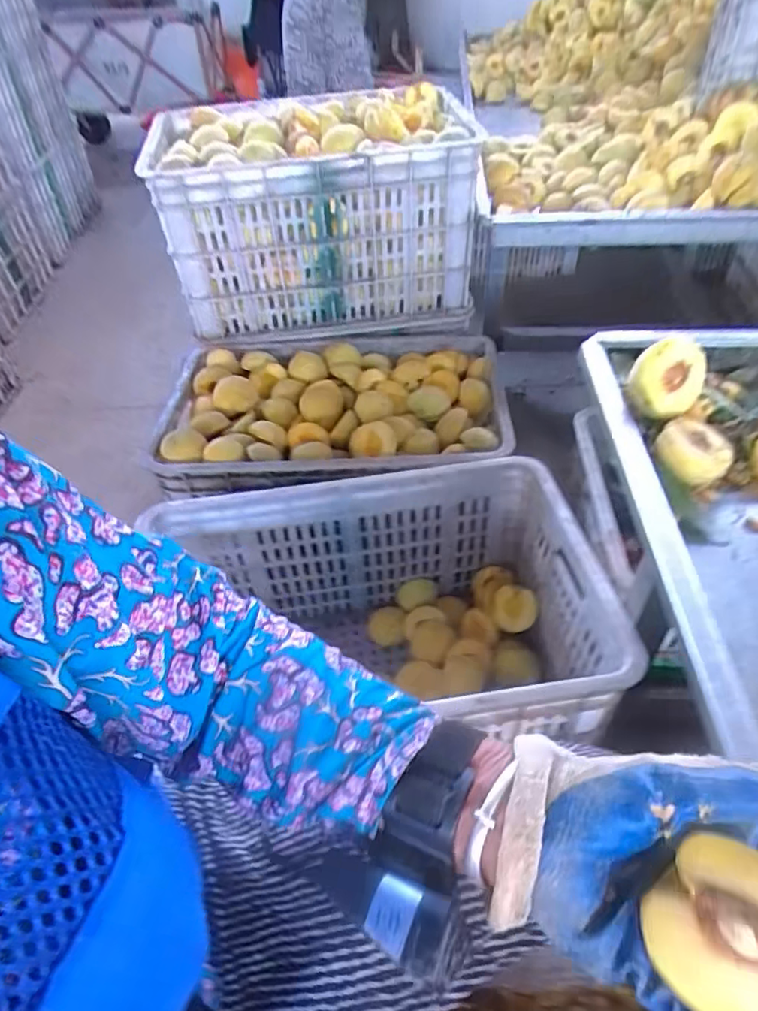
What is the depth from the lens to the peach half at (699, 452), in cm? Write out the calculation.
Edge pixels: (664, 425), (725, 477)
True size across the line of sight ~ 7.3 cm
Size in the image = sqrt((725 - 664)**2 + (477 - 425)**2) = 80 px
Focal length ~ 590 px
Depth = focal length * true size / size in the image = 590 * 7.3 / 80 = 53.8 cm
